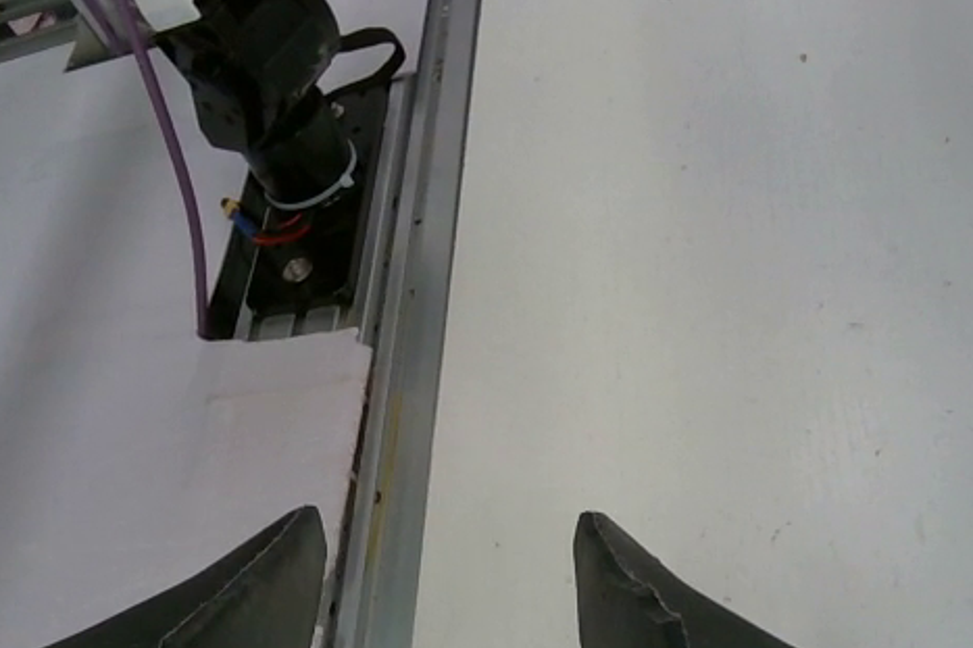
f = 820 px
(1) The gripper tips — how far from the black arm mount?
Solution: 36.6 cm
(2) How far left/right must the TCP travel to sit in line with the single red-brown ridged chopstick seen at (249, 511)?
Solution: No single red-brown ridged chopstick visible
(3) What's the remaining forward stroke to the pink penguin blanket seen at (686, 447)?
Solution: Not in frame
